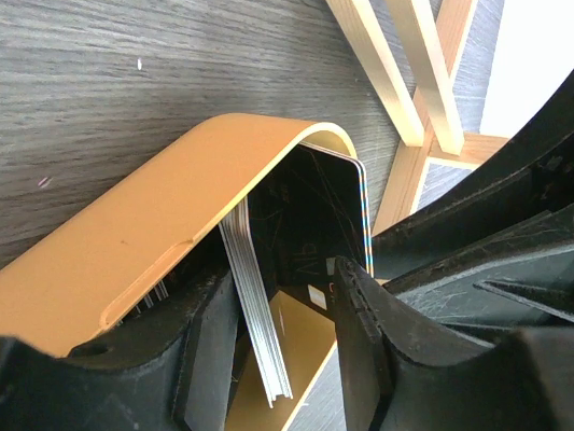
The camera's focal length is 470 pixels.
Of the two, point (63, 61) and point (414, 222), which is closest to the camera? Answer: point (63, 61)
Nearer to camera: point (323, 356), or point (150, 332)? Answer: point (150, 332)
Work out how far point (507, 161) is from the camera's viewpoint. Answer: ~17.3 centimeters
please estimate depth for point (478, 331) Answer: ~17.2 centimeters
